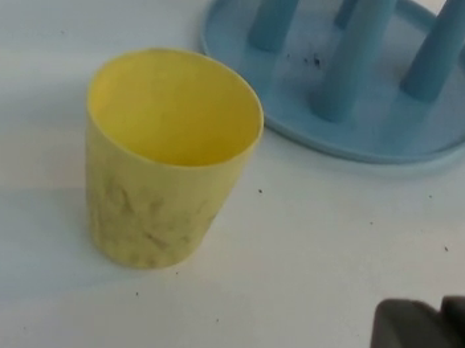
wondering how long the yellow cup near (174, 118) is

4in.

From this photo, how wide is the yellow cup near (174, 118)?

3in.

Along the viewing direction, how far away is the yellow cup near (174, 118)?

16in.

